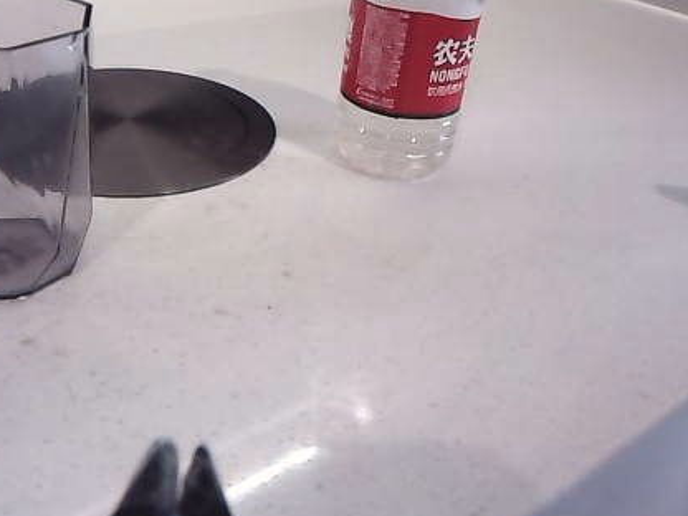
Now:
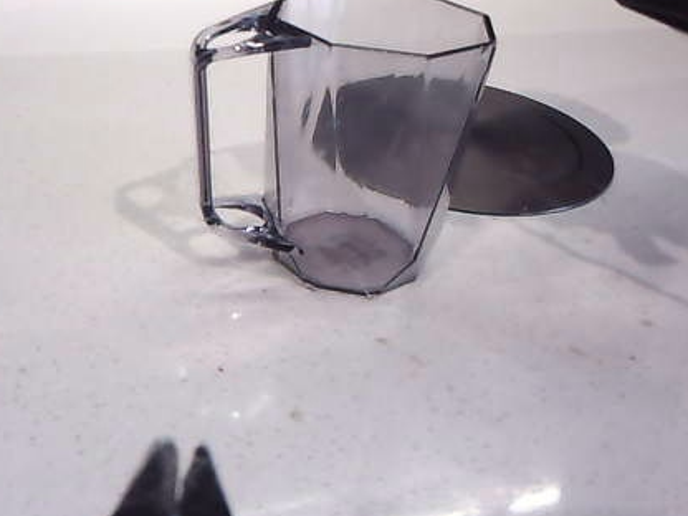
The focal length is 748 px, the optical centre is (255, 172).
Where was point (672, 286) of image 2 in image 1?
[312, 236]
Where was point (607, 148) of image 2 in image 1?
[272, 118]
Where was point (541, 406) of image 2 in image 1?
[180, 370]
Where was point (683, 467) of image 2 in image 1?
[301, 398]
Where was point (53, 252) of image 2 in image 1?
out of view
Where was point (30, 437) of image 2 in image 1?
out of view
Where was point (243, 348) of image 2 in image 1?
out of view
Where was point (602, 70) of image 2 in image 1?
[278, 46]
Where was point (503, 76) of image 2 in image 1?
[186, 61]
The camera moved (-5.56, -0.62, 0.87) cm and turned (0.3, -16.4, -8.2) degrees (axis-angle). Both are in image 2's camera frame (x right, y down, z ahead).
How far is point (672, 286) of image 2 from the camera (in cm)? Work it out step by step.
Match in image 1: (312, 236)
Lens distortion: small
With the camera's turn undone = (312, 236) rotated by (-0.3, 16.4, 8.2) degrees = (527, 268)
Parallax in x = 527 - 672 = -145 px
Pixels from centre = 527 - 255 = 272 px
Depth = (focal length * move right - pixels from centre * move ahead) / parallax = (748 * (-5.56) - 272 * 0.87) / (-145) = (-4158.88 - 236.64) / (-145) = -4395.52 / (-145) = 30.3 cm
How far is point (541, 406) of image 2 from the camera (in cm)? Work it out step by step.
Match in image 1: (180, 370)
Lens distortion: small
With the camera's turn undone = (180, 370) rotated by (-0.3, 16.4, 8.2) degrees = (367, 378)
Parallax in x = 367 - 541 = -174 px
Pixels from centre = 367 - 255 = 112 px
Depth = (focal length * move right - pixels from centre * move ahead) / parallax = (748 * (-5.56) - 112 * 0.87) / (-174) = (-4158.88 - 97.44) / (-174) = -4256.32 / (-174) = 24.5 cm
